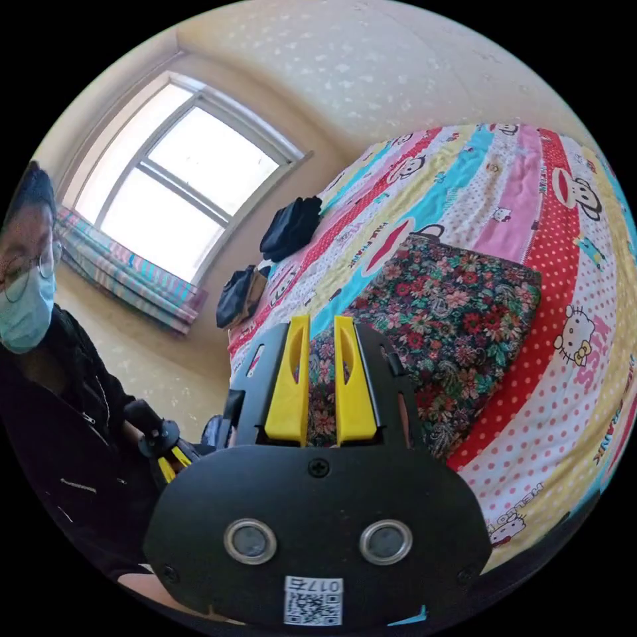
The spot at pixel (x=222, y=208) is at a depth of 52 inches.
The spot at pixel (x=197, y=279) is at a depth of 55 inches.
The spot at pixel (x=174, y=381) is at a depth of 42 inches.
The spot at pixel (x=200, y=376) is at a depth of 51 inches.
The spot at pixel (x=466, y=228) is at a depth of 11 inches.
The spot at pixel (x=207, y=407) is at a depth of 44 inches.
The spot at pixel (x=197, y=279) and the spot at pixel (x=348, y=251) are 58 inches apart.
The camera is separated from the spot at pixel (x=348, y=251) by 20 inches.
